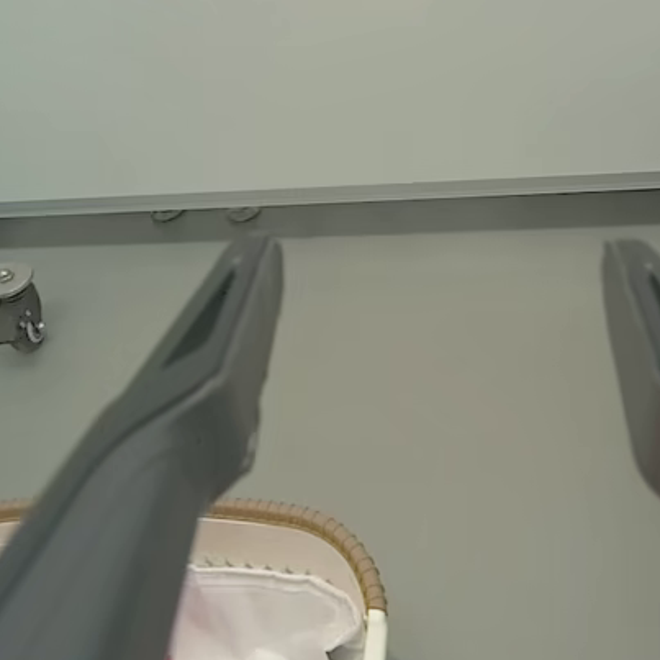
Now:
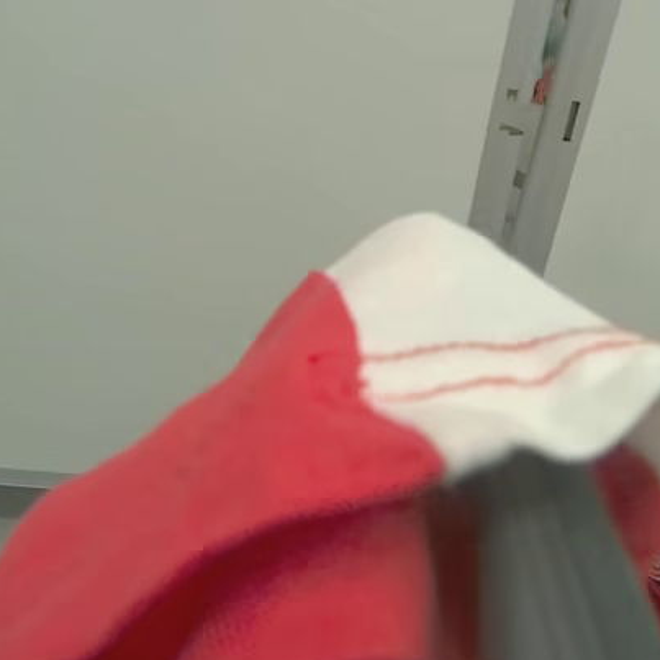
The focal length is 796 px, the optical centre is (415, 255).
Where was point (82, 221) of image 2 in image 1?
out of view
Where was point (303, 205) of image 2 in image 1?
out of view
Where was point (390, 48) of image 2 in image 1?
out of view
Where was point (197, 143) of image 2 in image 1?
out of view
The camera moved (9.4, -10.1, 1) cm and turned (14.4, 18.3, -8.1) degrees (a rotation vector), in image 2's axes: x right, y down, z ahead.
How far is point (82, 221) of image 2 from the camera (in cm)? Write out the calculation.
Same point in image 1: out of view, so can't triangulate
Depth by eye ≈ 66.4 cm
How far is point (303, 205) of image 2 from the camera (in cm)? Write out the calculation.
Same point in image 1: out of view, so can't triangulate
Depth by eye ≈ 68.0 cm
